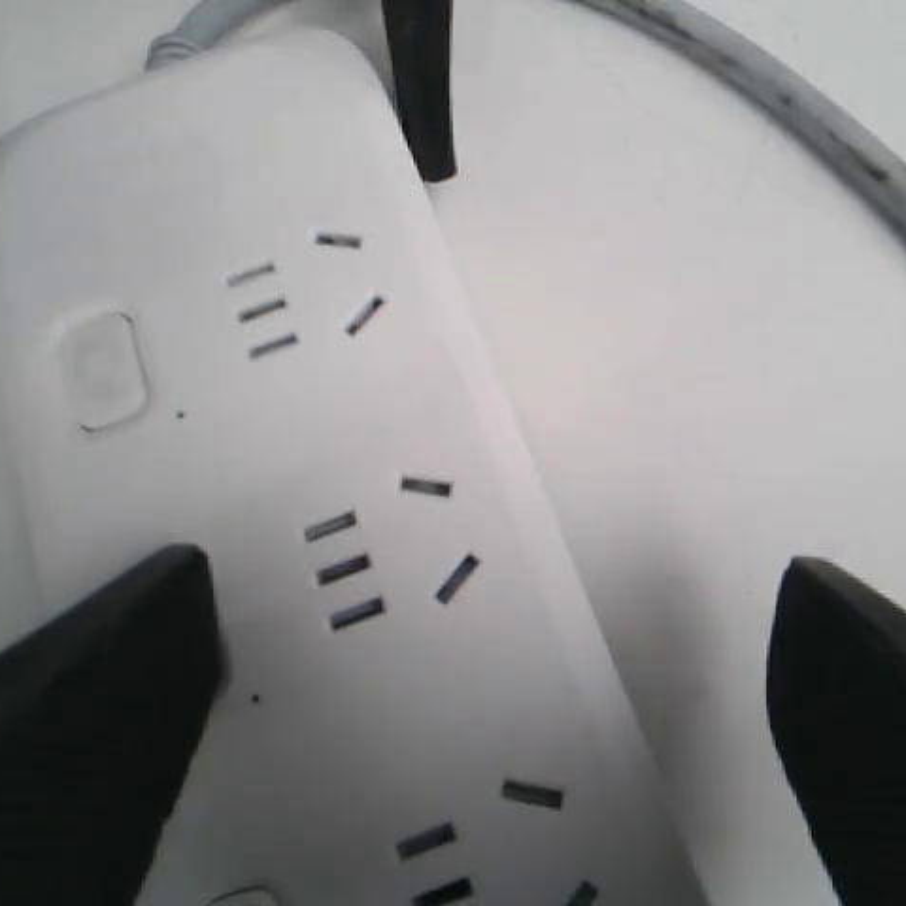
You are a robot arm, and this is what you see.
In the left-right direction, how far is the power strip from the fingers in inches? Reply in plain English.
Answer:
From here, 1.3 inches to the left.
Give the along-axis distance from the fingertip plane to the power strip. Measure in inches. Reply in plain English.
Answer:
0.8 inches more.
